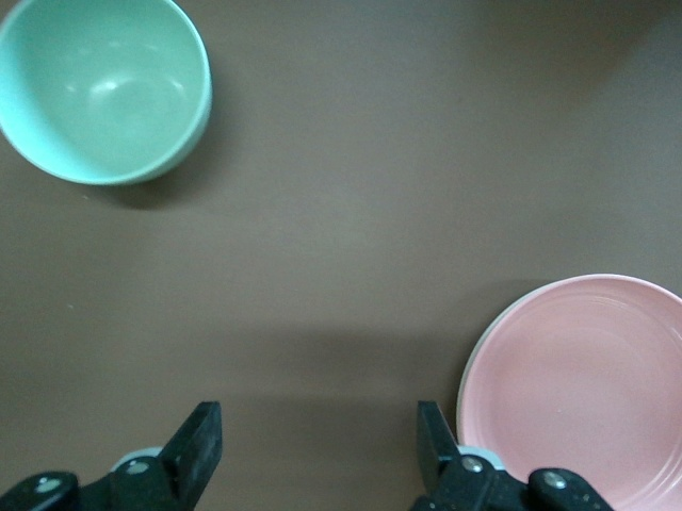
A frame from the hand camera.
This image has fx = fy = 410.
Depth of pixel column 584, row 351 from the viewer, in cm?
Depth: 31.0 centimeters.

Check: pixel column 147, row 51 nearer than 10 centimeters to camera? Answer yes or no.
no

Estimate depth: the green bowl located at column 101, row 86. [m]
Roughly 0.295 meters.

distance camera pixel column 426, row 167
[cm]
31.5 centimeters, roughly.

